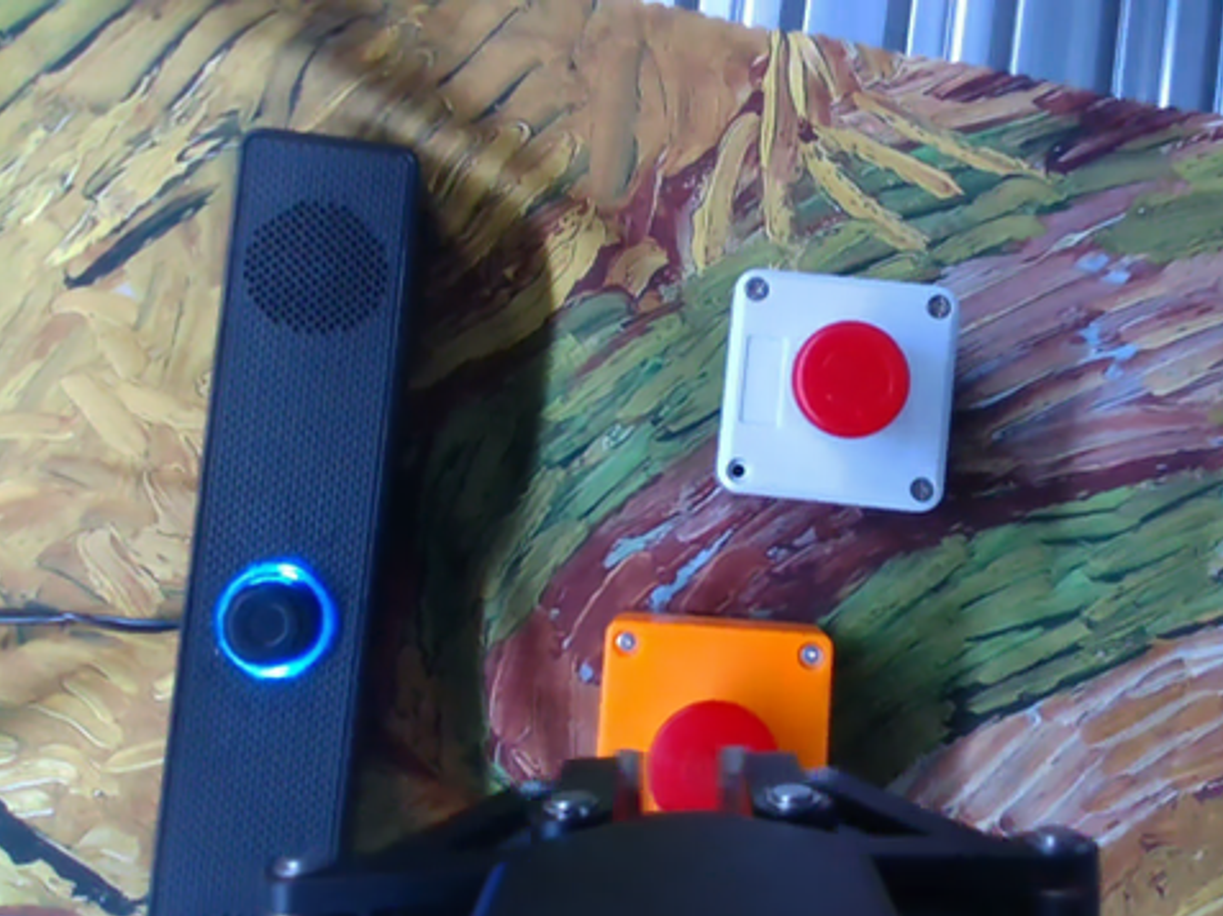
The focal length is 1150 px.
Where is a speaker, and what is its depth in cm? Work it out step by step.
Position in the image: (311, 337)
Opposite edges: (197, 524), (378, 546)
Size in pixels = sqrt((378 - 197)^2 + (546 - 524)^2) = 182 px
Actual size: about 5.7 cm
Depth = focal length * actual size / size in pixels = 1150 * 5.7 / 182 = 36.0 cm
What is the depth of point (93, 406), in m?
0.425
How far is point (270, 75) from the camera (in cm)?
43.0
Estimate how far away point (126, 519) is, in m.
0.424
